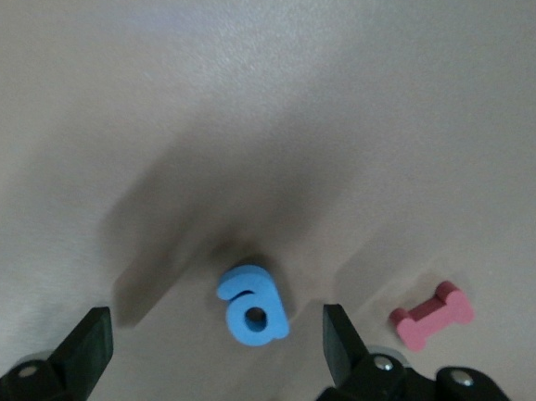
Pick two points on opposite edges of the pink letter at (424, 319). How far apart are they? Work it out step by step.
Actual size: about 3.4 cm
Edges: (397, 335), (466, 296)
Apparent size = sqrt((466 - 397)^2 + (335 - 296)^2) = 79 px
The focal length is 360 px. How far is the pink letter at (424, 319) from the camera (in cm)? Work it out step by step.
Depth = focal length * actual size / apparent size = 360 * 3.4 / 79 = 15.5 cm
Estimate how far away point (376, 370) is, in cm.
10.1
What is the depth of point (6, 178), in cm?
14.2
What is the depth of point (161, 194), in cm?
14.6
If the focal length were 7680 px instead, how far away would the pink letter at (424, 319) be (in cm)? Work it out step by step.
Depth = focal length * actual size / apparent size = 7680 * 3.4 / 79 = 330.5 cm
